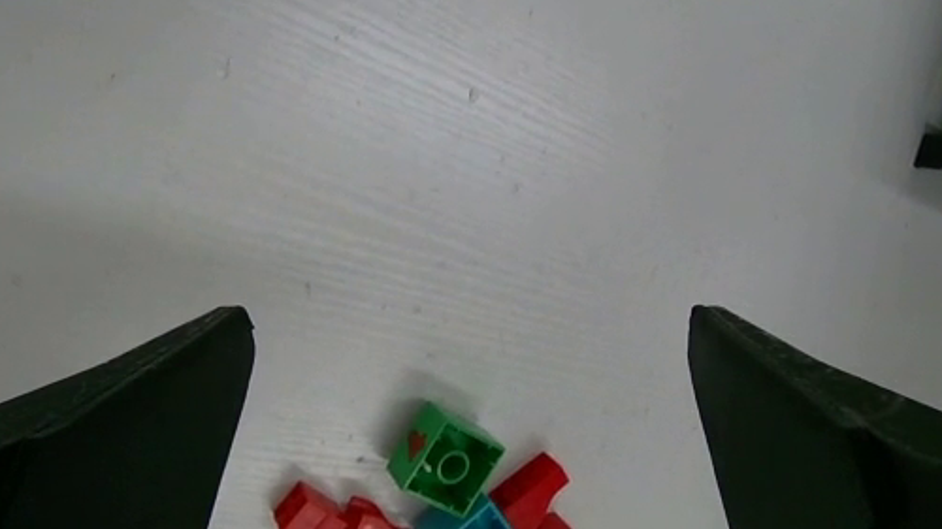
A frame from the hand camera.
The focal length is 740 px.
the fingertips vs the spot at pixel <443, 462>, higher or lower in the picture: higher
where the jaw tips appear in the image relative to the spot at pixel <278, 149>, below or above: below
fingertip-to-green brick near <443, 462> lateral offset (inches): left: 0.5
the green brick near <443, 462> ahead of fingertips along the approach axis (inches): 1.3
